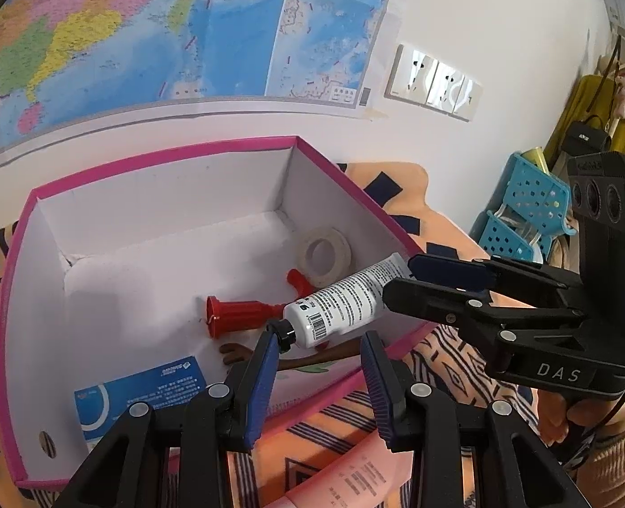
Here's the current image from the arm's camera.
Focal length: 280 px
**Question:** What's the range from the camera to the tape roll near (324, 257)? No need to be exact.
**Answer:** approximately 27 centimetres

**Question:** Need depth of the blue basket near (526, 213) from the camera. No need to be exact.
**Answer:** approximately 65 centimetres

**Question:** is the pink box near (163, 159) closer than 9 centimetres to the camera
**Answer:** no

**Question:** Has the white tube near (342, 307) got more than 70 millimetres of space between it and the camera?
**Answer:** yes

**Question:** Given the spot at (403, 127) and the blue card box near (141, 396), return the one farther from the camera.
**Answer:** the spot at (403, 127)

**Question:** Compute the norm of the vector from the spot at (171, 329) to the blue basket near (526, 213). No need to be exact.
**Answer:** approximately 91 centimetres

